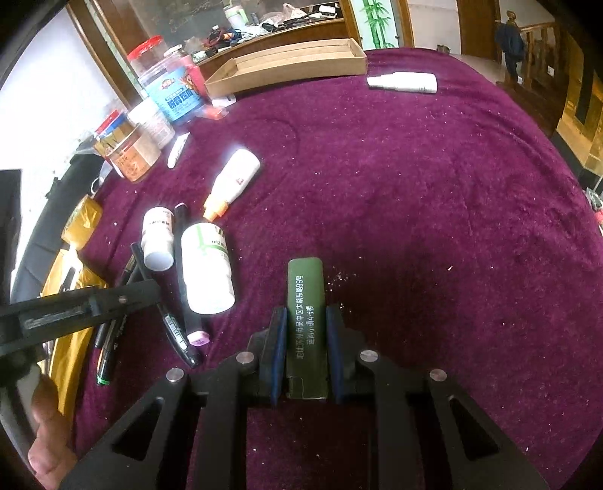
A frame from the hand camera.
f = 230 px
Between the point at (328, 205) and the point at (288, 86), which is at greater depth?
The point at (288, 86) sits farther back.
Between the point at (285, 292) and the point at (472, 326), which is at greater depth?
The point at (285, 292) sits farther back.
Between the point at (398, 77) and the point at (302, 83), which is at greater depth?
The point at (302, 83) sits farther back.
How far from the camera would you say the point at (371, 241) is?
Approximately 14.7 centimetres.
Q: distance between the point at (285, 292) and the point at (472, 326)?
Just about 11.7 centimetres.
